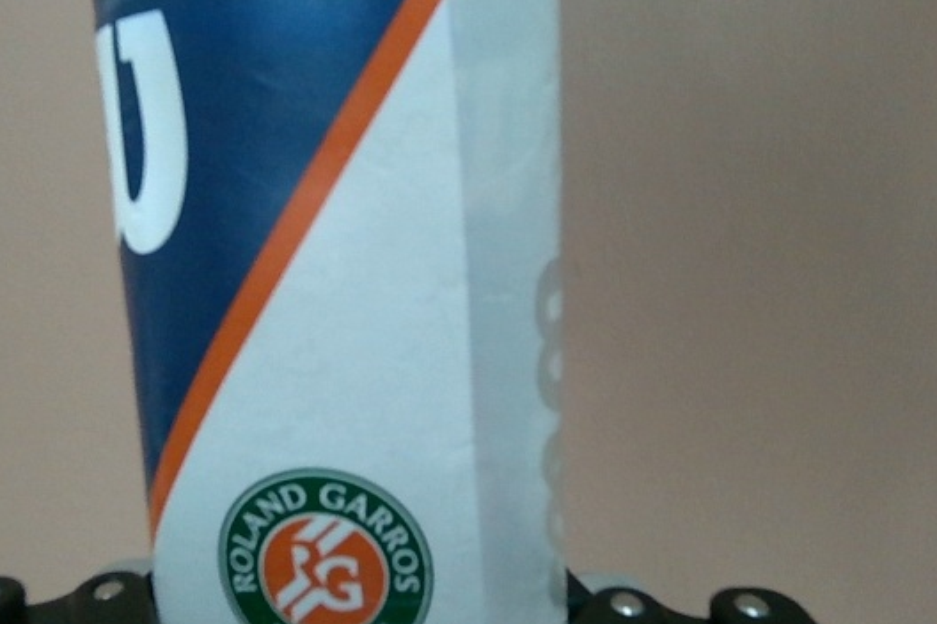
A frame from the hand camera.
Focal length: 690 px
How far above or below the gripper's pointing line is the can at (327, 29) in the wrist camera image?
up: 0.099m
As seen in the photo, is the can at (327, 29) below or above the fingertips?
above
